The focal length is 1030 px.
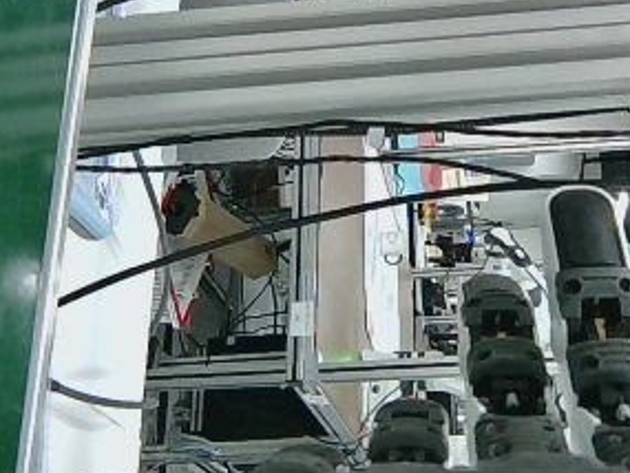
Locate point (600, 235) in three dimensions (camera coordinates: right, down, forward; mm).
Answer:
(67, 0, 235)

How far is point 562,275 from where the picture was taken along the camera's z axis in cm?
22.8

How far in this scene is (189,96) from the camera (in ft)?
1.649

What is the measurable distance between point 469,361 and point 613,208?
5.7 centimetres

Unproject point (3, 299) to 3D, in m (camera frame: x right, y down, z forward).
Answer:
(-0.087, 0.017, 0.298)

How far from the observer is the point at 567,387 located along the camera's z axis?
0.688 feet

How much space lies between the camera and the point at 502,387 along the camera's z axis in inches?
8.24

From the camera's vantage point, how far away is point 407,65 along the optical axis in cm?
48.5

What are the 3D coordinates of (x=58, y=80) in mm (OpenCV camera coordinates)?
(-83, -51, 340)

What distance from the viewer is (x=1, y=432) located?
0.968ft

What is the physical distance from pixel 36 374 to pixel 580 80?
0.924 ft

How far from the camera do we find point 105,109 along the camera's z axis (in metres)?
0.510

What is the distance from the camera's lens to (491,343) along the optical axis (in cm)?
22.3

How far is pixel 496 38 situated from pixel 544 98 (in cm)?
3.7

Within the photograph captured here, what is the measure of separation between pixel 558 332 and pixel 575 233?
26 millimetres

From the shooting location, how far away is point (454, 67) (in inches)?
19.06

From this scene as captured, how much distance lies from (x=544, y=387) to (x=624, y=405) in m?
0.016
